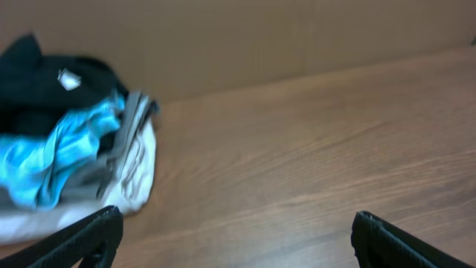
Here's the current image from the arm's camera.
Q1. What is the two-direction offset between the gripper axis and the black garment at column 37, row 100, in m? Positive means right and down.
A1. [-0.255, 0.023]

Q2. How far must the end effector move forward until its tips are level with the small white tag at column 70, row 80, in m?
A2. 0.273

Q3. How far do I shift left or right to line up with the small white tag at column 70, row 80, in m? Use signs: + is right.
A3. -0.243

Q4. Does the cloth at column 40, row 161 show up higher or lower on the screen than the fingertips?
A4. higher

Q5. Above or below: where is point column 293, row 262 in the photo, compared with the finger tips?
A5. below

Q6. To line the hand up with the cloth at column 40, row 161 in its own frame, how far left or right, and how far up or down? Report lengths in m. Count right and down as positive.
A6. [-0.253, 0.093]

